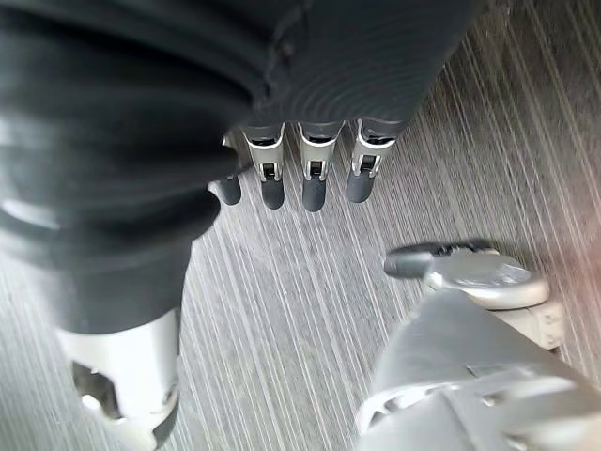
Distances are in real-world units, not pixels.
[request] Give an estimate of the distance between the spot at pixel (73, 125) and the spot at pixel (406, 260). A rough figure will do.
[reply] Measured point to point, the spot at pixel (73, 125) and the spot at pixel (406, 260) are 58 centimeters apart.
[request] How far away does the spot at pixel (197, 256) sit from the point where this was shot? A rough figure will do.
[reply] Relative to the camera, the spot at pixel (197, 256) sits at a depth of 69 centimeters.
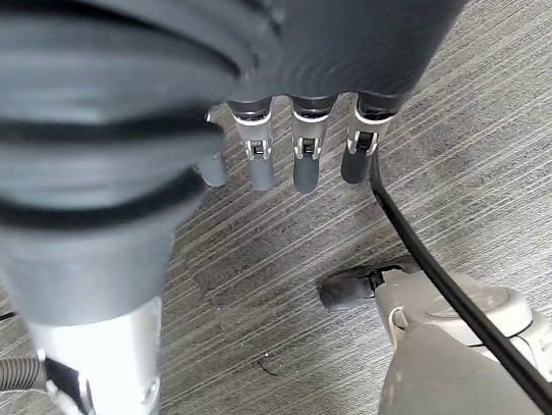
[request] Give an estimate of the distance between the spot at pixel (433, 115) and the spot at pixel (546, 124). A rough figure will do.
[reply] Measured point to point, the spot at pixel (433, 115) and the spot at pixel (546, 124) are 15 centimeters apart.
[request] How far away does the spot at pixel (521, 156) sit from the point where this was shot? A rough figure will do.
[reply] Relative to the camera, the spot at pixel (521, 156) sits at a depth of 48 centimeters.
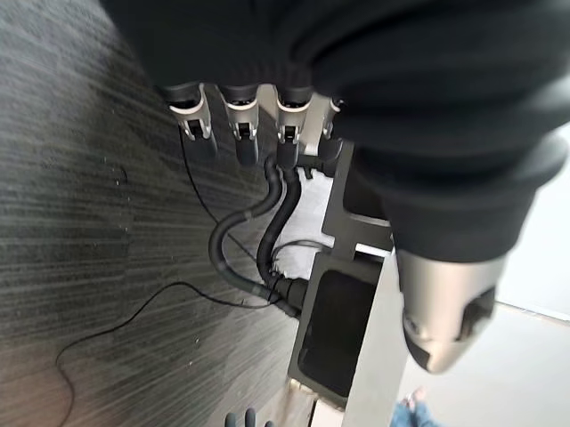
[request] Give an estimate of the distance between the spot at pixel (455, 277) and the spot at pixel (93, 298). A rough figure will do.
[reply] Measured point to point, the spot at pixel (455, 277) and the spot at pixel (93, 298) are 85 centimeters apart.
[request] How far away does the spot at pixel (455, 277) sit from the point where this was shot? A rough figure will do.
[reply] Relative to the camera, the spot at pixel (455, 277) sits at a depth of 7 centimeters.
